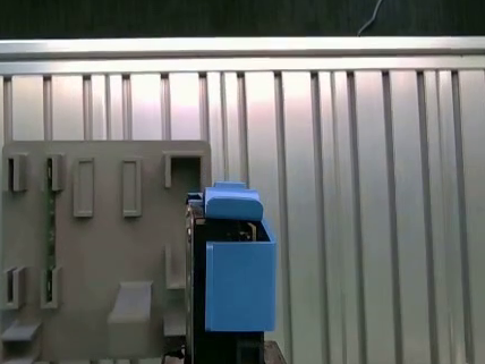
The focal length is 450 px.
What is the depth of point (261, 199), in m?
0.465
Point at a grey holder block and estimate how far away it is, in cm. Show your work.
Position in the image: (14, 276)
Endpoints: (14, 268), (14, 309)
Apparent size = 309 - 268 = 41 px
True size ≈ 3.7 cm
Depth = focal length · true size / apparent size = 450 · 3.7 / 41 = 40.6 cm
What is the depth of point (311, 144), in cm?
47.2
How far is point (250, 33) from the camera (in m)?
1.294
